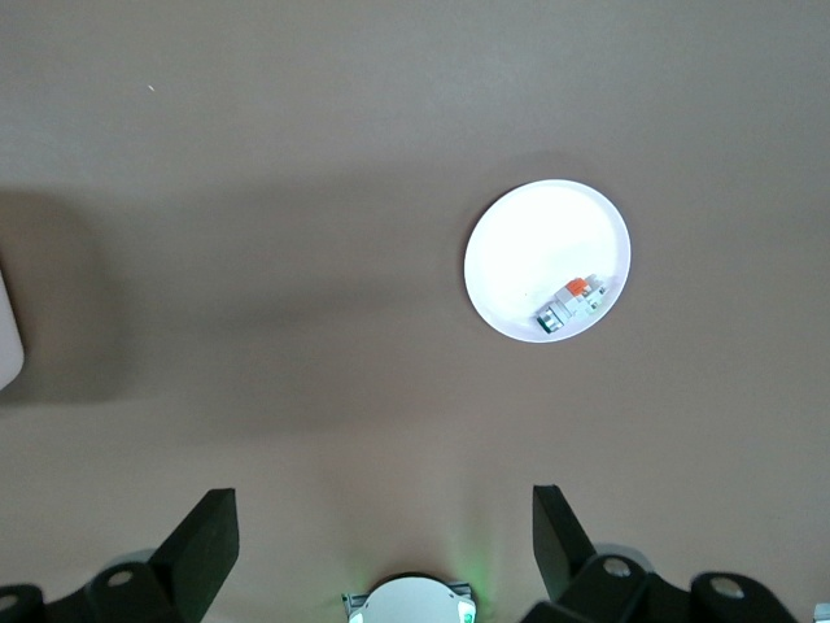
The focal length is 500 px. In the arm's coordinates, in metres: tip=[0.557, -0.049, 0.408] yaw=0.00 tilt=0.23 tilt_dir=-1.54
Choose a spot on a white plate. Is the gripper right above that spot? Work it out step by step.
White plate: at (554, 232)
Going straight down, the gripper lands at: (401, 238)
Offset right in the image ~ 0.169 m
Offset up in the image ~ 0.004 m
Image right, in the arm's axes = (cos(yaw), sin(yaw)) = (cos(0.00), sin(0.00)) = (1.000, 0.000)
Image up, in the arm's axes = (-sin(yaw), cos(yaw)) = (0.000, 1.000)
Move = offset right * image right + offset up * image up = 0.169 * (1.000, 0.000) + 0.004 * (0.000, 1.000) = (0.169, 0.004) m
Goal = tip + move = (0.557, -0.049) + (0.169, 0.004) = (0.726, -0.045) m
Distance to move = sqrt(0.169**2 + 0.004**2) = 0.169 m
Lined up (within 0.02 m)? 0.169 >= 0.02, so no
